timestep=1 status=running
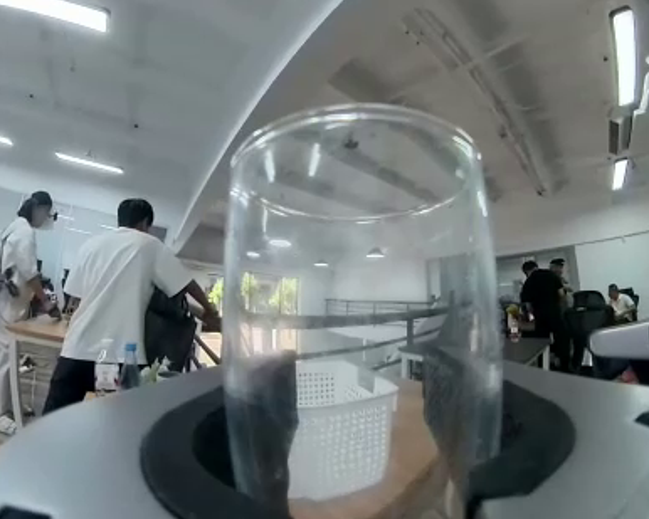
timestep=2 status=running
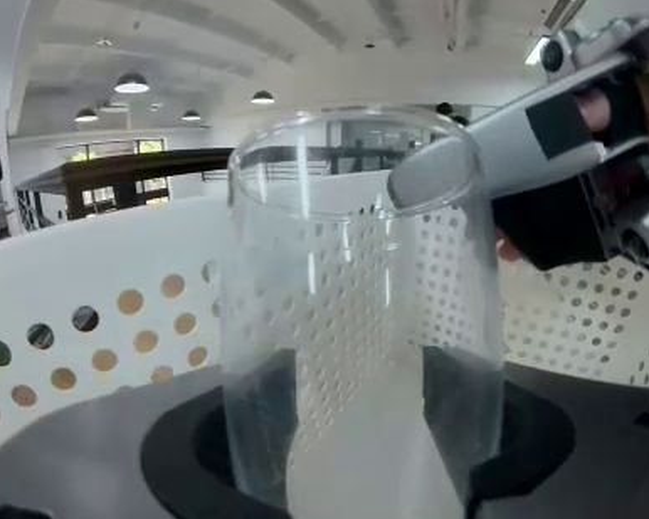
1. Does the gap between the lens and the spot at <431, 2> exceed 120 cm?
Yes
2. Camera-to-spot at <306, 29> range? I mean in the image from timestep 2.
Approx. 382 cm
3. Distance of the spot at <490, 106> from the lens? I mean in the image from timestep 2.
Approx. 408 cm
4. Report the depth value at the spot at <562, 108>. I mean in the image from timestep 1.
Approx. 203 cm
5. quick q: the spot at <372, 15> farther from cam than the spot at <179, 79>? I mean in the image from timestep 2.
No
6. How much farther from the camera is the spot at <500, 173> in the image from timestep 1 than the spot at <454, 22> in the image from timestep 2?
130 cm
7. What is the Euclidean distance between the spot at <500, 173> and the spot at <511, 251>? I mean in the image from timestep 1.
Approx. 185 cm
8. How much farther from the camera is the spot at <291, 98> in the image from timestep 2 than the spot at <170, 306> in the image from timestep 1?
425 cm
